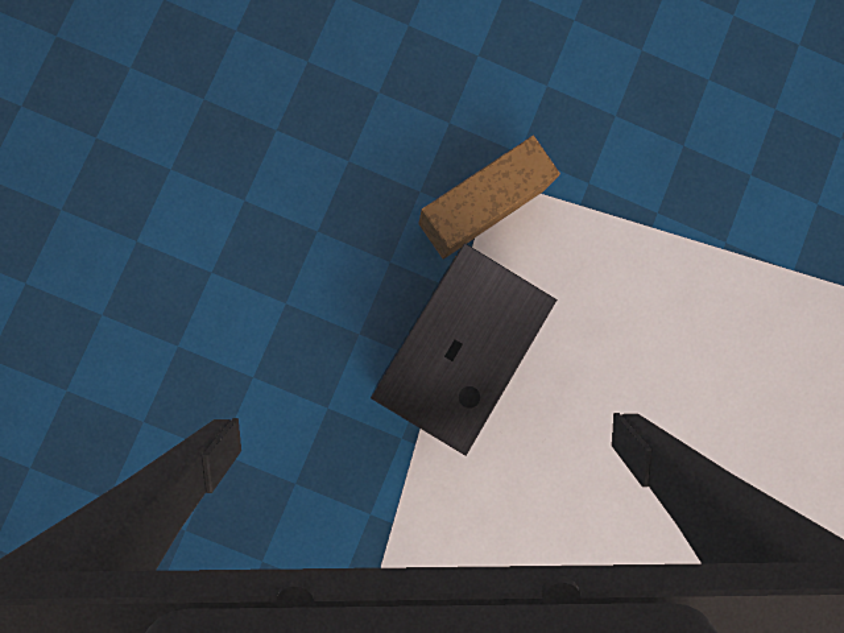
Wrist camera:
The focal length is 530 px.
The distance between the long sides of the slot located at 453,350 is 0.4 cm.
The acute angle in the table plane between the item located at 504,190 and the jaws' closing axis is 34°.
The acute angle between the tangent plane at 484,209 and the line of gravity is 90°.
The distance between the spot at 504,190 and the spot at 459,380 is 10.7 cm.
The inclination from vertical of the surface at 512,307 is 90°.
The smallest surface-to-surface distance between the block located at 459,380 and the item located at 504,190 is 0.5 cm.
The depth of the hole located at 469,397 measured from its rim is 1.2 cm.
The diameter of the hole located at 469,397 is 0.9 cm.
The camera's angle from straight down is 5°.
